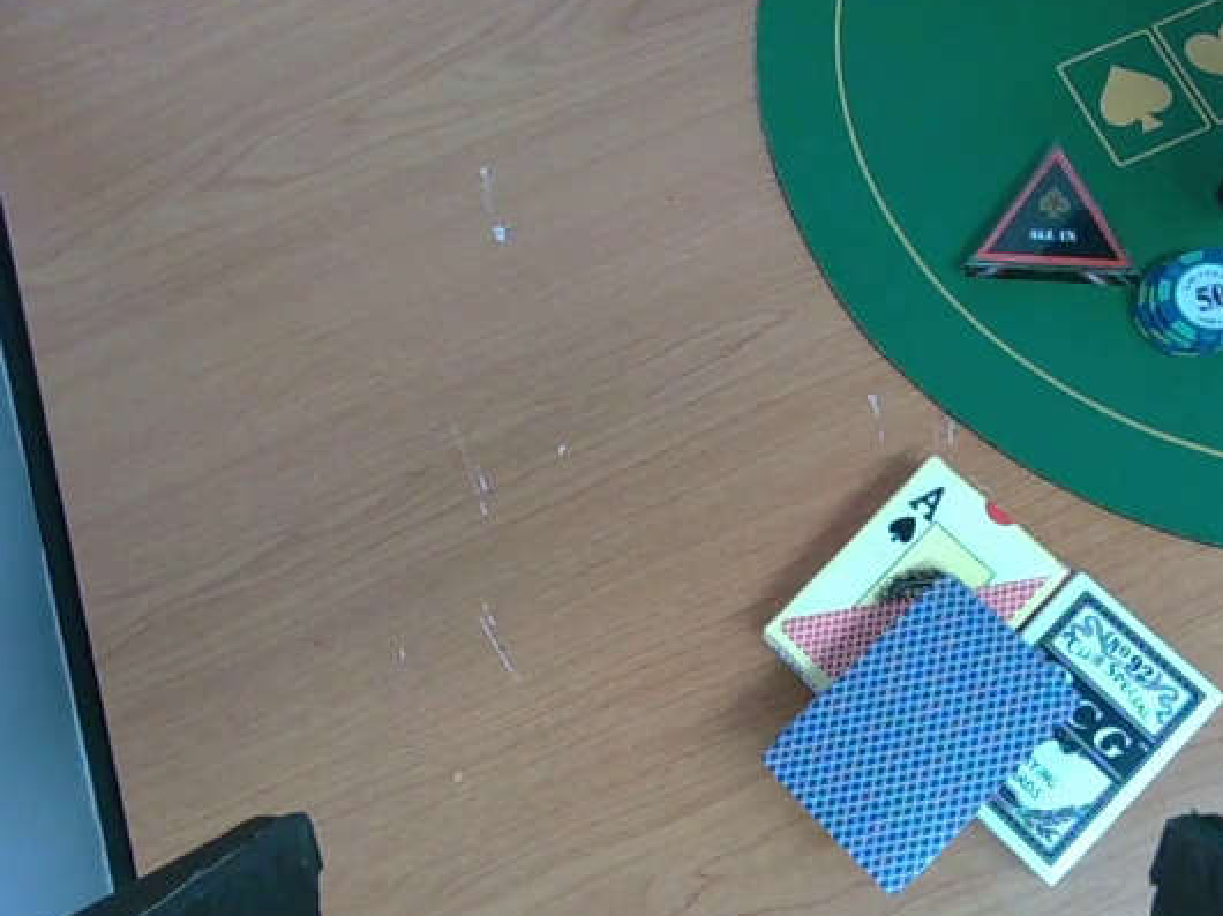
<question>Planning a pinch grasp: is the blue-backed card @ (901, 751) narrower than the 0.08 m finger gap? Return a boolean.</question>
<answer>True</answer>
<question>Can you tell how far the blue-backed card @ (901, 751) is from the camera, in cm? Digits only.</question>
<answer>29.9</answer>
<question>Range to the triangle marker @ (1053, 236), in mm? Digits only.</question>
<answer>359</answer>
